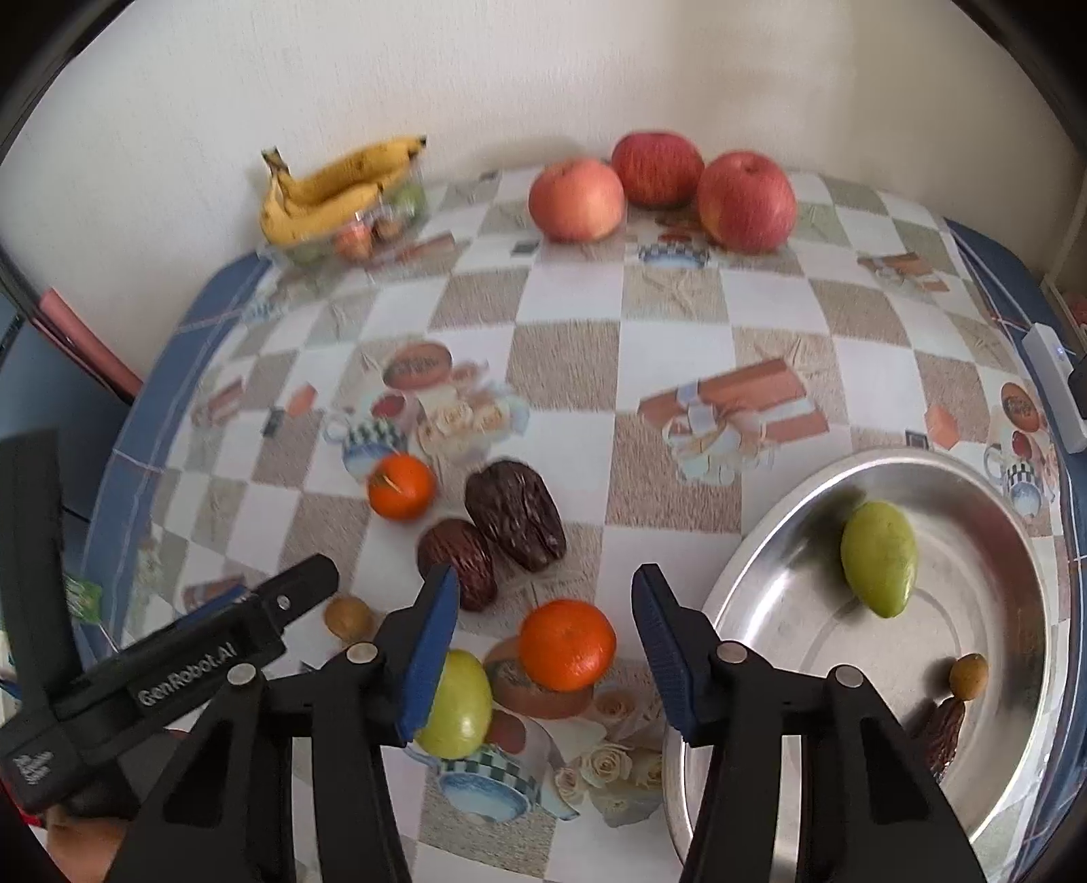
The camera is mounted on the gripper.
To separate the green fruit @ (877, 541) from the small brown round fruit @ (348, 617) by inserting the gripper between them, on which side of the green fruit @ (877, 541) does it enter in the image, right or left?
left
Imagine showing someone this image flipped left-to-right; which object would they see farther right, the green fruit @ (877, 541) or the dark date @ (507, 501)?
the dark date
